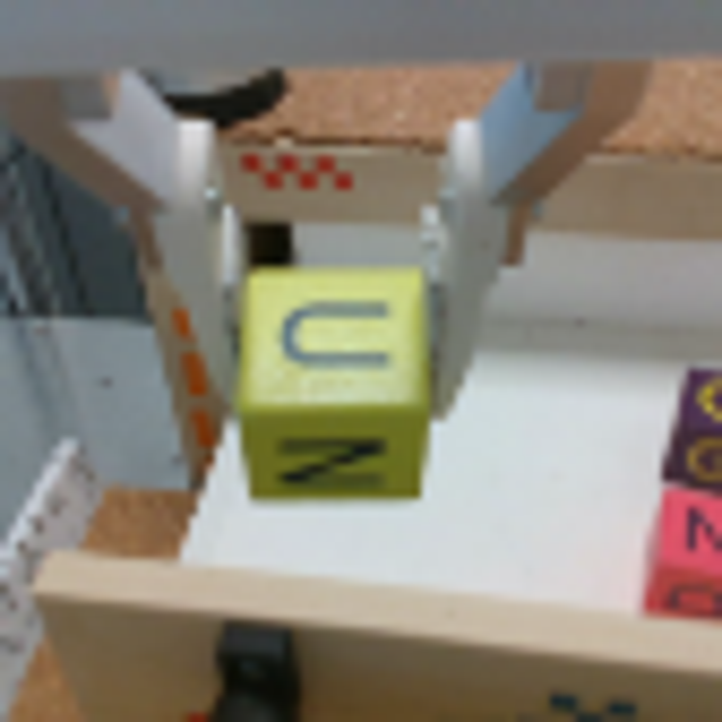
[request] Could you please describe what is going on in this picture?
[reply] A gripper is holding a lettered cube, yellow-green in colour, above a wooden drawer or tray with a white bottom. At the right edge, part of a dark purple block and part of a pinkish-red block can be seen. The surroundings include a brown, speckled surface that looks like cork.
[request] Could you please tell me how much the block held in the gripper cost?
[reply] I'm sorry, but the photo doesn't show what that block cost.
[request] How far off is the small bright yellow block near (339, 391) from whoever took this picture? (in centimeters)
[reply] 18.8 centimetres
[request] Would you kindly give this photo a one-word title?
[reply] Grasp
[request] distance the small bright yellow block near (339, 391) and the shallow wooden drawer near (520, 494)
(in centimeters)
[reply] 21.0 centimetres
